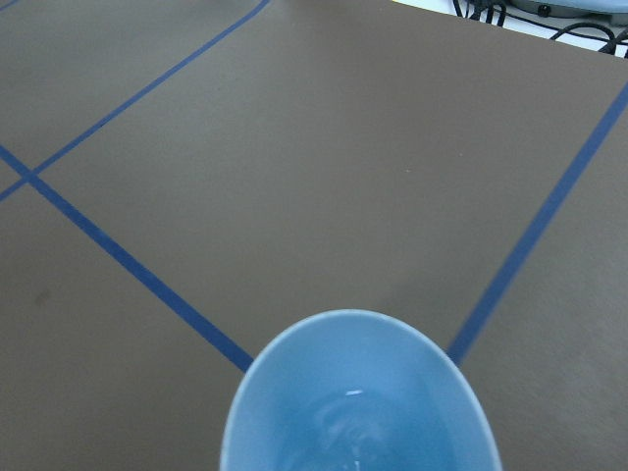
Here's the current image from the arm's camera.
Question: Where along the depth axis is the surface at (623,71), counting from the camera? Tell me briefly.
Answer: Relative to the camera, the surface at (623,71) sits at a depth of 386 mm.

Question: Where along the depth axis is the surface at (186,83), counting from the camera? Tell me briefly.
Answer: Relative to the camera, the surface at (186,83) sits at a depth of 481 mm.

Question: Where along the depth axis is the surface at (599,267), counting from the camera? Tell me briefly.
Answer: Relative to the camera, the surface at (599,267) sits at a depth of 283 mm.

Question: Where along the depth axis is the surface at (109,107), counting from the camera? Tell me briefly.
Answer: Relative to the camera, the surface at (109,107) sits at a depth of 478 mm.

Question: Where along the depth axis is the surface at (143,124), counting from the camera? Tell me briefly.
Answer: Relative to the camera, the surface at (143,124) sits at a depth of 450 mm.

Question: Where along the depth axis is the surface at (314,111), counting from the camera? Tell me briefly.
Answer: Relative to the camera, the surface at (314,111) sits at a depth of 419 mm.

